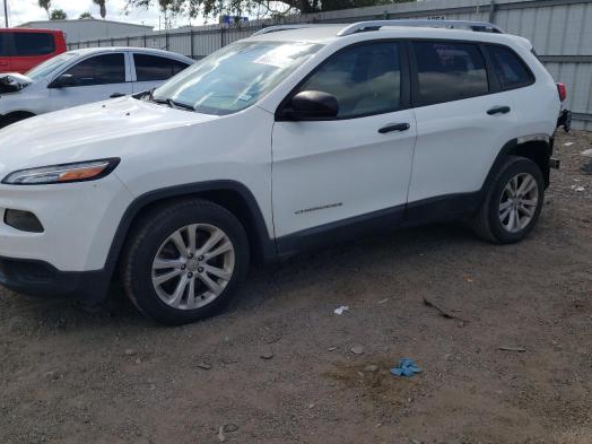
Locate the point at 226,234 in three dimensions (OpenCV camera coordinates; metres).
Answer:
(-0.42, 0.07, 3.63)

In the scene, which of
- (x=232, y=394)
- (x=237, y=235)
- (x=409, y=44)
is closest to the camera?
(x=232, y=394)

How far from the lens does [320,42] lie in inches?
161

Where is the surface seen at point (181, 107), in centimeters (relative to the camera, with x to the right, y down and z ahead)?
(-77, -77, 403)

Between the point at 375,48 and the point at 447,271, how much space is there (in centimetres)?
175

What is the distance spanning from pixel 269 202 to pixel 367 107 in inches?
39.9

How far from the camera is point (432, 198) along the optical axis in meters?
4.60

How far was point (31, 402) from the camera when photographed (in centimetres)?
296

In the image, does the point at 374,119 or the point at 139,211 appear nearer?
the point at 139,211

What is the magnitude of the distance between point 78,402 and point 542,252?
3794mm

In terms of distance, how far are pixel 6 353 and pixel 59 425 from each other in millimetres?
826

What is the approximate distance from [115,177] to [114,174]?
0.8 inches

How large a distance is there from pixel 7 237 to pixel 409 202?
106 inches

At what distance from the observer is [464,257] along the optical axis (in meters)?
4.93

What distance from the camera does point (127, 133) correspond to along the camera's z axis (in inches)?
135

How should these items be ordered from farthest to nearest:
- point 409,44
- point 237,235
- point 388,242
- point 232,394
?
point 388,242 → point 409,44 → point 237,235 → point 232,394

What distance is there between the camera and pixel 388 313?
3921 mm

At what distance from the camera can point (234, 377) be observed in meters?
3.19

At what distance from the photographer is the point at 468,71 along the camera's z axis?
4.74 m

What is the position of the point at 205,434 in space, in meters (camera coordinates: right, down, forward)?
(-0.41, 0.96, 2.74)

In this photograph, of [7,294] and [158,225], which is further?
[7,294]

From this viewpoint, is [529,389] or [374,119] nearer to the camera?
[529,389]

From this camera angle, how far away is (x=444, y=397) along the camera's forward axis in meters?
3.04
